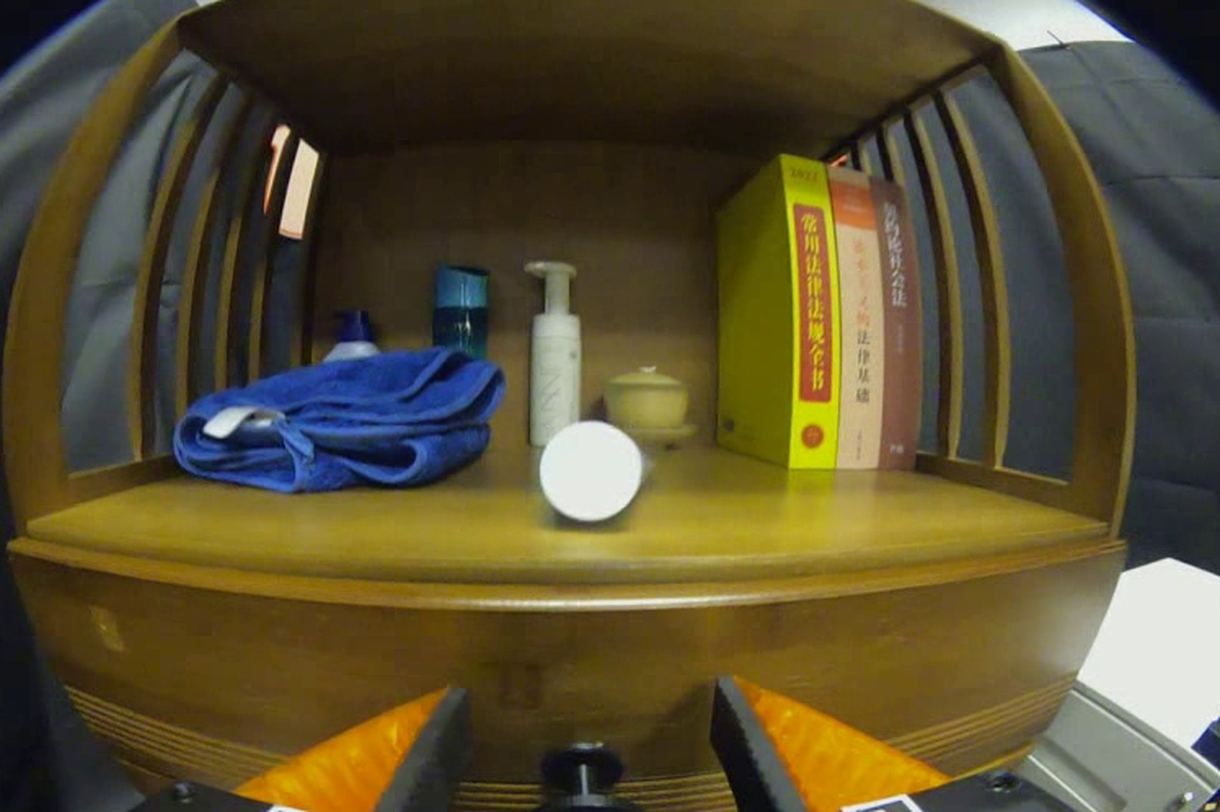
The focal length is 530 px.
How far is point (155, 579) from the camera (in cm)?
14.0
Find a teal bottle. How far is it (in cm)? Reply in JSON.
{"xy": [460, 308], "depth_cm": 43.8}
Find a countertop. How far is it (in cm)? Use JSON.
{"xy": [804, 522], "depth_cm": 20.6}
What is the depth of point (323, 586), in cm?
15.0
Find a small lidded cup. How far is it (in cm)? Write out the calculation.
Pixel: (648, 398)
Edge pixels: (608, 417), (689, 399)
Size in pixels = sqrt((689 - 608)**2 + (417 - 399)**2) = 83 px
Physical size ~ 7.2 cm
Depth = focal length * physical size / size in pixels = 530 * 7.2 / 83 = 46.0 cm
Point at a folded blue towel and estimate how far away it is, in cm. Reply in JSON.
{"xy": [341, 426], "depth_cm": 25.1}
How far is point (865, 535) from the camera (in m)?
0.185
